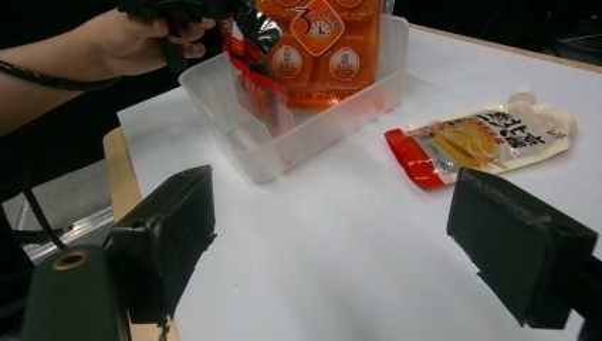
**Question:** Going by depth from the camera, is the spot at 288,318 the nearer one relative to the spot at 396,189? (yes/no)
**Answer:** yes

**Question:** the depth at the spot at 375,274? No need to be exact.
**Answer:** 227 millimeters

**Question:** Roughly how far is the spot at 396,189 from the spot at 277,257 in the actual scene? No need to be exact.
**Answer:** 123 millimeters

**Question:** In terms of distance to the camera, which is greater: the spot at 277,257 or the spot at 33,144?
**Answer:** the spot at 33,144

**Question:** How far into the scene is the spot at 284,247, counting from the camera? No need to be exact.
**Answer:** 260 millimeters

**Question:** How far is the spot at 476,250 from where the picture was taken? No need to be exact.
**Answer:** 80 millimeters

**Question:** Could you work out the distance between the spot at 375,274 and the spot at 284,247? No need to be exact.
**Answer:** 77 millimeters

